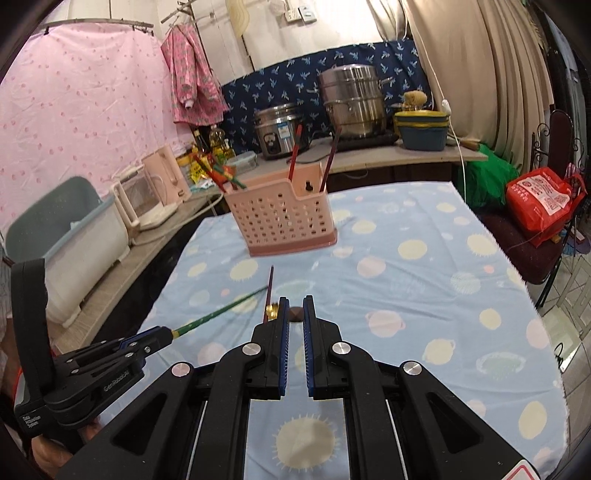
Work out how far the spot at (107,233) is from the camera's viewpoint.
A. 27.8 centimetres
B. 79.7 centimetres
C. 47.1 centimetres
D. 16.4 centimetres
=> C
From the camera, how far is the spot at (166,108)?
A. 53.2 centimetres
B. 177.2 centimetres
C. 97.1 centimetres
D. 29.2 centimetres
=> C
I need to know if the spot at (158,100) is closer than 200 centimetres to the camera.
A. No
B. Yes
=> B
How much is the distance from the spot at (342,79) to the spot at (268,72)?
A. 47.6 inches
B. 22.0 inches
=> B
